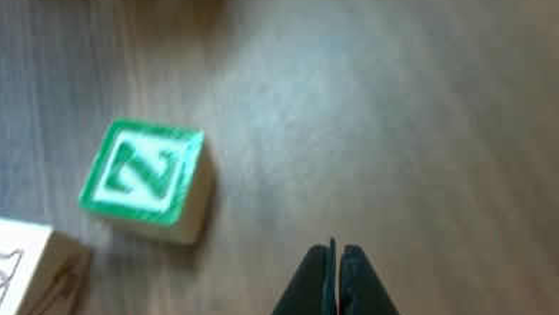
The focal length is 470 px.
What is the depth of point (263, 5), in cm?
20.9
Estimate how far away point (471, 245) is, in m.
0.168
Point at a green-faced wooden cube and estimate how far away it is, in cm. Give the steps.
Pixel: (146, 192)
Edge pixels: (94, 161), (210, 193)
Span in the image = √((210 - 94)² + (193 - 161)²) = 120 px
Physical span ≈ 3.8 cm
Distance from the camera = focal length × physical span / span in the image = 470 × 3.8 / 120 = 14.9 cm
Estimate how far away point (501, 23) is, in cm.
21.6
